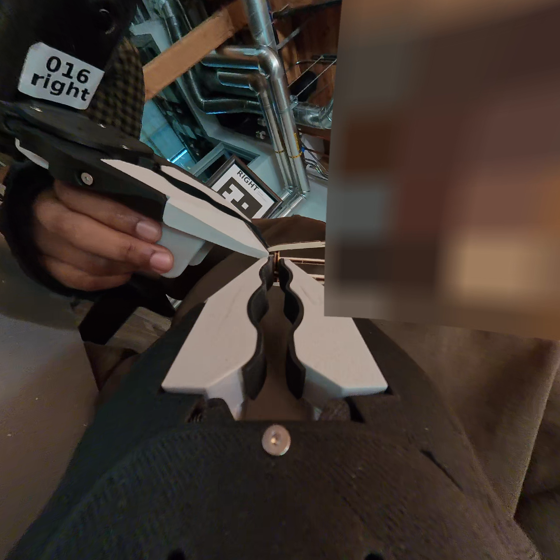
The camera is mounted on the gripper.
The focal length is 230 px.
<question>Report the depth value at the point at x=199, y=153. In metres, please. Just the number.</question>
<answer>4.863</answer>
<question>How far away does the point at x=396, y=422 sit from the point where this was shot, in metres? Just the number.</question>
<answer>0.057</answer>
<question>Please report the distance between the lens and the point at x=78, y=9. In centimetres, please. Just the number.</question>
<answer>11.8</answer>
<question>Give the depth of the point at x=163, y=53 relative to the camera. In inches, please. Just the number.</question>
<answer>85.0</answer>
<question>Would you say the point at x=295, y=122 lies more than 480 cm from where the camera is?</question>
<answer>no</answer>
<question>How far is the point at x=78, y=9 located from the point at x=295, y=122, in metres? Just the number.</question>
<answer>3.040</answer>
